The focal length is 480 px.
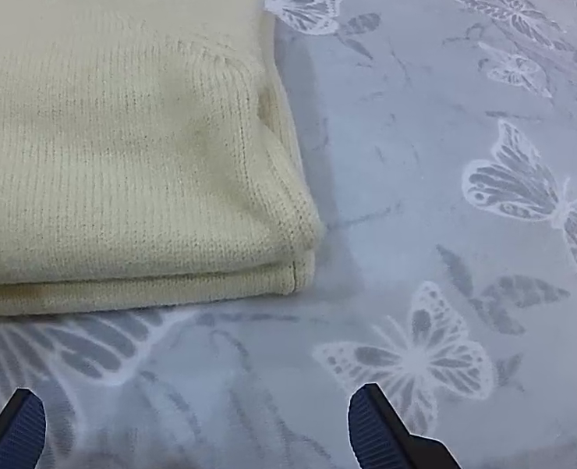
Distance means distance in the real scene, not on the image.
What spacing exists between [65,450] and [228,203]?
10.8cm

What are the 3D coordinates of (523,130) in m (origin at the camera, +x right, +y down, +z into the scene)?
(0.163, -0.072, 0.300)

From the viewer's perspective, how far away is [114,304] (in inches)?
6.96

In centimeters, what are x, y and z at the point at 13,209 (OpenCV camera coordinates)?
(-9.5, -1.0, 14.9)

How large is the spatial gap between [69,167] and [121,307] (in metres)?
0.058

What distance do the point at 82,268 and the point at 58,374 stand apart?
45 mm

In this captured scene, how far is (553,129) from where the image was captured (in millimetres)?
309

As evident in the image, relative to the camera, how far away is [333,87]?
29.9cm

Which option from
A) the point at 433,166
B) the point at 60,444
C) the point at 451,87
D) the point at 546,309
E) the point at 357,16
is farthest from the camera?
the point at 357,16

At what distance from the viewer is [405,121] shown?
0.285m

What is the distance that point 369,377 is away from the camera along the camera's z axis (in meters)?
0.181

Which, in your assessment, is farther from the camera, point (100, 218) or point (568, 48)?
point (568, 48)

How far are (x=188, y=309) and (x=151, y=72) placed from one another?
0.098 metres

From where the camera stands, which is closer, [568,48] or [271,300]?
[271,300]

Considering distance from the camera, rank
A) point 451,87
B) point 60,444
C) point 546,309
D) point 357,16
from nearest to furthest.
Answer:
point 60,444 < point 546,309 < point 451,87 < point 357,16

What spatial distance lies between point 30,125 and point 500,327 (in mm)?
215

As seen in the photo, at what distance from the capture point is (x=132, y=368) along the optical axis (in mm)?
170

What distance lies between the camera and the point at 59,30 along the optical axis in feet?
0.630

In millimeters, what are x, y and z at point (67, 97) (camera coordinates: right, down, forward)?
(-86, -57, 173)

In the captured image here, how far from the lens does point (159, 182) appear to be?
0.172m

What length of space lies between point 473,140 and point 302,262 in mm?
160

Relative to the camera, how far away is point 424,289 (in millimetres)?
209

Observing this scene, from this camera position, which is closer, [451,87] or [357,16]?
[451,87]
